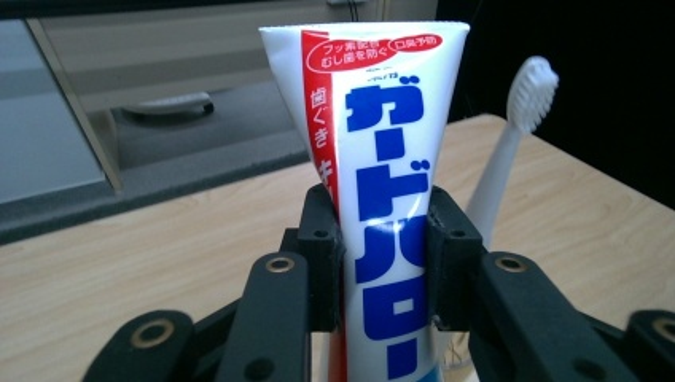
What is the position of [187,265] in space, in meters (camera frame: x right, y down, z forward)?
(-0.144, 0.070, 0.329)

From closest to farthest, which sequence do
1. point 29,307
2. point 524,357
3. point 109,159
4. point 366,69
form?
point 524,357 → point 366,69 → point 29,307 → point 109,159

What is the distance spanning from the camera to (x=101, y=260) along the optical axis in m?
0.330

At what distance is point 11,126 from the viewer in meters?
1.008

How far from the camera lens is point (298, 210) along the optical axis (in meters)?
0.392

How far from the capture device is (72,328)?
0.277 m

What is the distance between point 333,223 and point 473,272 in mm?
34

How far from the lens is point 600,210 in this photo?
407mm

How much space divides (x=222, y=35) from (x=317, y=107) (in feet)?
4.060

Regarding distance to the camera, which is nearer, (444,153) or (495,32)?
(444,153)

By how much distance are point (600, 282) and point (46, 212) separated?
1.460m

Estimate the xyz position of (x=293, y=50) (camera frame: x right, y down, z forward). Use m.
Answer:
(-0.011, -0.035, 0.086)

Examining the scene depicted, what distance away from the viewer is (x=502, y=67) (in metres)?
1.310

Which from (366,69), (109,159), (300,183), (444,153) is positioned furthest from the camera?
(109,159)

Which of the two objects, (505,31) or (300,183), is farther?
(505,31)

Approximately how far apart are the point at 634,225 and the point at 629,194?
62 millimetres

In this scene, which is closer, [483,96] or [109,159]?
[109,159]

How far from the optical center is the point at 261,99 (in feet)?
6.055

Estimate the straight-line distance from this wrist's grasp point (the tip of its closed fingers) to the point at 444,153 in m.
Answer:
0.412

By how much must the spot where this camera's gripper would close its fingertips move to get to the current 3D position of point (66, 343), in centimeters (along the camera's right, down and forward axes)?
(-22.3, 11.7, 15.7)

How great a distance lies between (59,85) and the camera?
3.309 ft

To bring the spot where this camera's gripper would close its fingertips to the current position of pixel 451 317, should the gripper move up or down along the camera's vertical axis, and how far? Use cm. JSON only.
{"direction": "down", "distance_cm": 2.8}

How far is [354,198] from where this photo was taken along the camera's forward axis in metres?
0.085

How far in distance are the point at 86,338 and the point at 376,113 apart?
12.29 inches

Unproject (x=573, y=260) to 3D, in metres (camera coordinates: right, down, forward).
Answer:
(0.240, 0.070, 0.348)

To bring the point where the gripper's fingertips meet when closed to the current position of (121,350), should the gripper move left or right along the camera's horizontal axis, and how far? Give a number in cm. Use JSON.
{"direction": "left", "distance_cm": 4.3}

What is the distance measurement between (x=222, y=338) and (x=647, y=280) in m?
0.419
